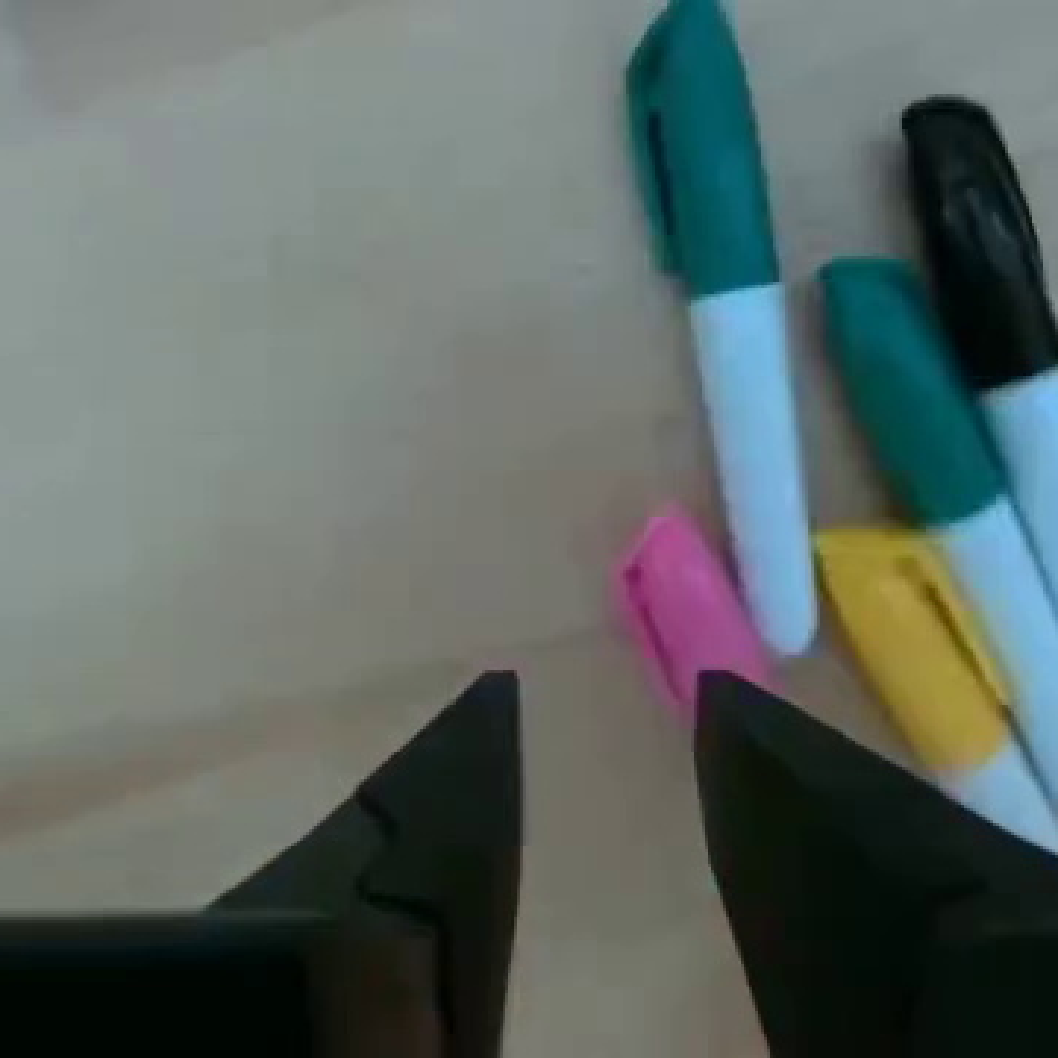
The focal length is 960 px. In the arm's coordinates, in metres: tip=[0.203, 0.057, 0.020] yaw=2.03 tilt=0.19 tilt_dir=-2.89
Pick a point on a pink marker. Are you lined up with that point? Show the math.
Pink marker: at (674, 606)
Where the gripper would land: (565, 620)
Error right in the picture ≈ 0.016 m
Error up in the picture ≈ 0.003 m
Picture right, in the arm's axes = (cos(yaw), sin(yaw)) = (cos(2.03), sin(2.03)) = (-0.443, 0.896)
Picture up, in the arm's axes = (-sin(yaw), cos(yaw)) = (-0.896, -0.443)
Move = error right × picture right + error up × picture up = 0.016 × (-0.443, 0.896) + 0.003 × (-0.896, -0.443) = (-0.010, 0.013) m
Goal = tip + move = (0.203, 0.057) + (-0.010, 0.013) = (0.193, 0.070) m
Distance to move = √((-0.010)² + 0.013²) = 0.016 m
Lined up (within 0.02 m)? 0.016 < 0.02, so yes
